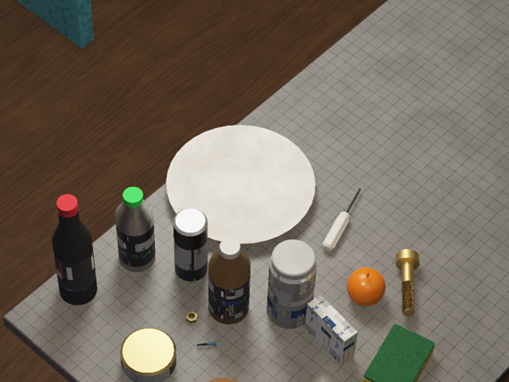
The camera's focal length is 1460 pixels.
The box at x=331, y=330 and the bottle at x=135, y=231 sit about 1.1 ft from each other.
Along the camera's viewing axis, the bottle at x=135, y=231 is 7.4 ft out.
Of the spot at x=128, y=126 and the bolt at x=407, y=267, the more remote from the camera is the spot at x=128, y=126.
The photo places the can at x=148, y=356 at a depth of 7.2 ft.
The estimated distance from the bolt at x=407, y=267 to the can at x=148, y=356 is 1.4 ft.
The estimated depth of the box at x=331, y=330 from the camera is 7.2 ft.
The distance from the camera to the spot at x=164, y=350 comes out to 7.2 ft.
